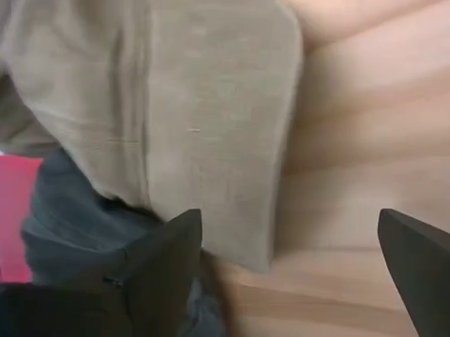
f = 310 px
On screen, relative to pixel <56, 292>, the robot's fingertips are higher.
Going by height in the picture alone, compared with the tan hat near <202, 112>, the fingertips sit lower.
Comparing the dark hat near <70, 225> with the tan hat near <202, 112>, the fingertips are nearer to the tan hat.
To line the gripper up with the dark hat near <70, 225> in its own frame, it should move 120 mm left and 33 mm down.
